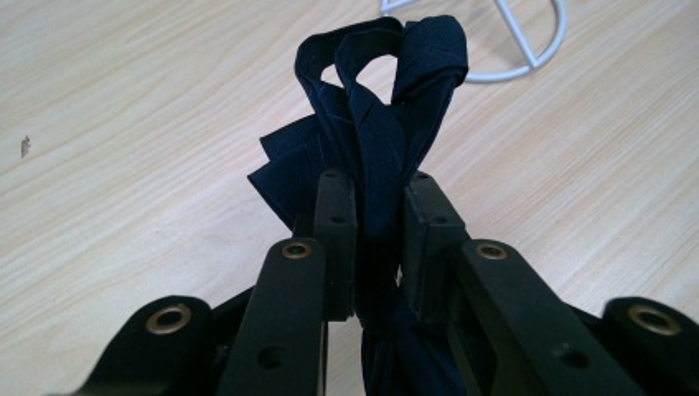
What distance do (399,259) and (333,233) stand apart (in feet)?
0.094

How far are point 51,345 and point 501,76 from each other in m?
0.317

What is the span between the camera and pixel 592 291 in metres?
0.200

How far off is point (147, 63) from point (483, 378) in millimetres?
289

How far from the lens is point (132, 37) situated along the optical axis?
0.874ft

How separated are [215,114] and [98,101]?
0.084 metres

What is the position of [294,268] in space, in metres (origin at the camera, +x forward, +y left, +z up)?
(0.071, 0.011, -0.014)

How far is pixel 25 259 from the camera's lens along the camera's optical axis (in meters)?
0.208

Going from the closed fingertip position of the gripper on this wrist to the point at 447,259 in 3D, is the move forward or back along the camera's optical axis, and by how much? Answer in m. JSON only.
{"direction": "back", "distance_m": 0.028}

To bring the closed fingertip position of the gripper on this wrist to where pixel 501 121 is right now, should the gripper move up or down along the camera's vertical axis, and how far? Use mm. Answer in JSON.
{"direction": "up", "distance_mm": 53}

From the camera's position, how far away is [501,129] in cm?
23.7

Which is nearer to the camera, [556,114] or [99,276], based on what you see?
[99,276]

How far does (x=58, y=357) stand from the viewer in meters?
0.189

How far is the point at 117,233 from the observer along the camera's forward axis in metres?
0.213

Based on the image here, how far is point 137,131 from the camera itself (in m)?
0.237

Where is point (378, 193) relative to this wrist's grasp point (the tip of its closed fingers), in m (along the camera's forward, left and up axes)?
(-0.012, 0.002, 0.003)

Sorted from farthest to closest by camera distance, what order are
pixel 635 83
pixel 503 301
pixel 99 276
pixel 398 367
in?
pixel 635 83
pixel 99 276
pixel 398 367
pixel 503 301

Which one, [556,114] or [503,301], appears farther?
[556,114]

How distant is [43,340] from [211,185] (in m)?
0.120

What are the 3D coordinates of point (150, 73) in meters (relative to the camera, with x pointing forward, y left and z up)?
(0.255, 0.142, 0.089)

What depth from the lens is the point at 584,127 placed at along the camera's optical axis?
0.777ft

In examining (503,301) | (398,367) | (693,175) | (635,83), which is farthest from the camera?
(635,83)

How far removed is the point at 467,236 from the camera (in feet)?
0.272

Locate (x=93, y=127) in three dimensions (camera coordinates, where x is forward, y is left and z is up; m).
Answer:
(0.239, 0.173, 0.047)

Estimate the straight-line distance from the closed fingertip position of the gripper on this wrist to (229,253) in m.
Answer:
0.129

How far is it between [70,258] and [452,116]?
252 mm
